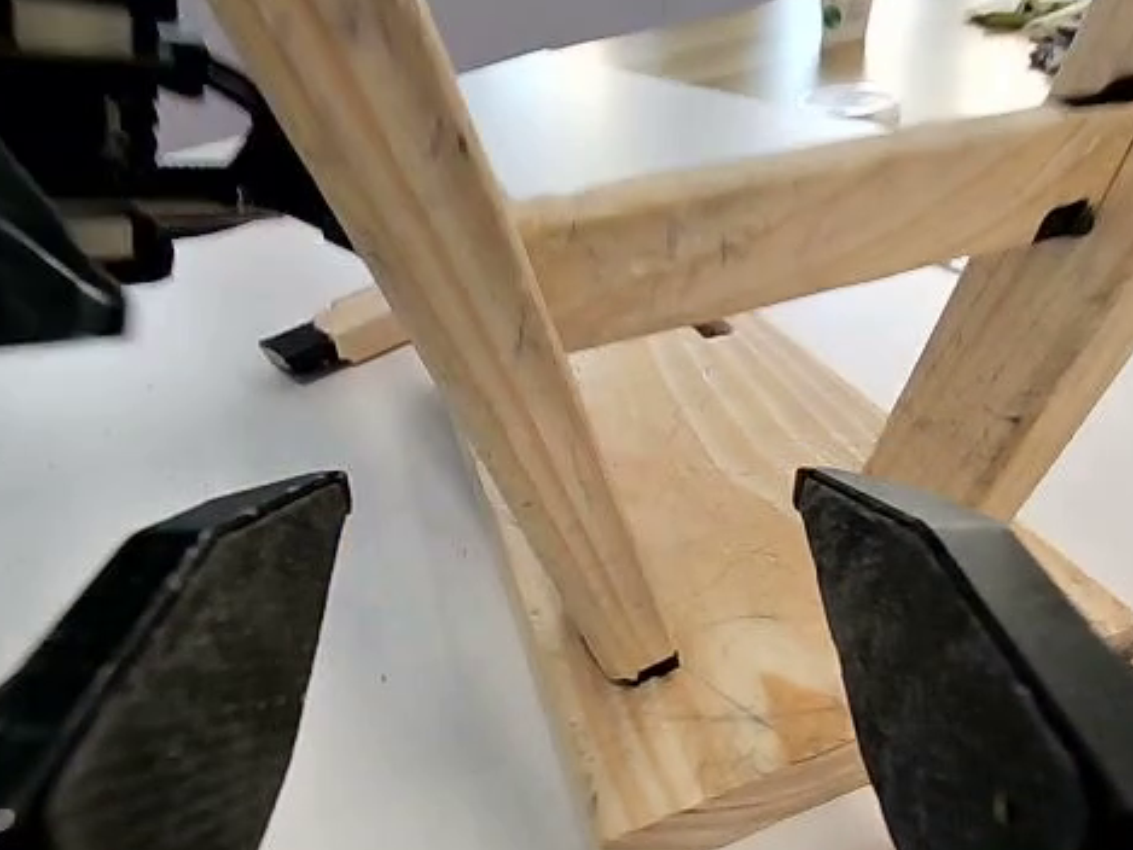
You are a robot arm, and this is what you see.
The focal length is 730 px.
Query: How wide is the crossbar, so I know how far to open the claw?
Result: 2.1 centimetres
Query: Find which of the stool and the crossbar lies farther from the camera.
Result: the stool
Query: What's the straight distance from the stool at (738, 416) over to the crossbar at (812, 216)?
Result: 14.8 centimetres
